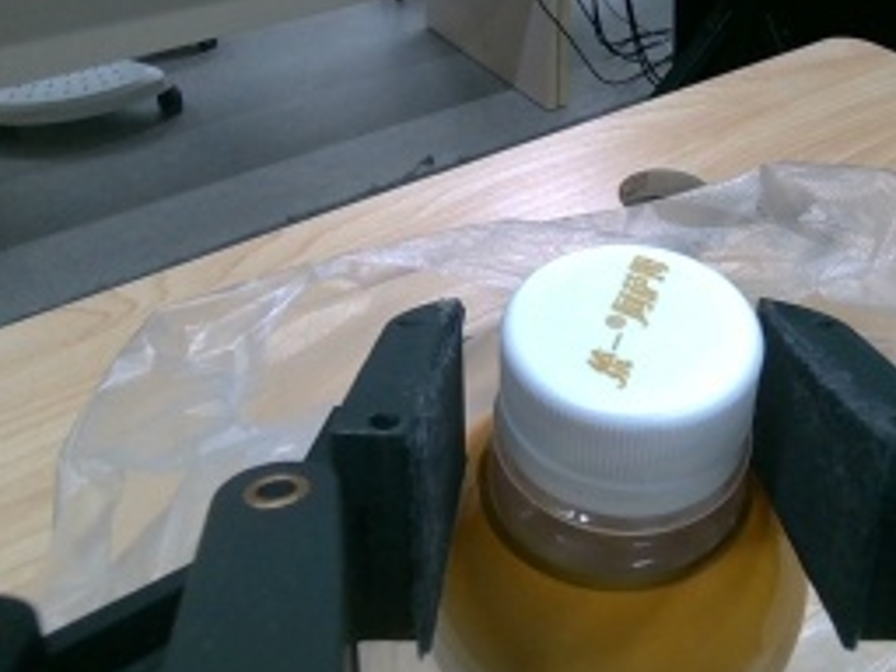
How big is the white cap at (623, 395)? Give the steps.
Real span ≈ 2.8 cm
Edges: (604, 511), (647, 249)
Span in the image = √((647 - 604)² + (511 - 249)²) = 266 px
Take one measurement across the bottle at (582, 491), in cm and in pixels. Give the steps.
Real span ≈ 3.5 cm
Edges: (463, 491), (761, 491)
Span in the image = 761 - 463 = 298 px
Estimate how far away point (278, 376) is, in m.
0.212
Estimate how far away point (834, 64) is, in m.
0.510
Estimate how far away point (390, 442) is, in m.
0.071
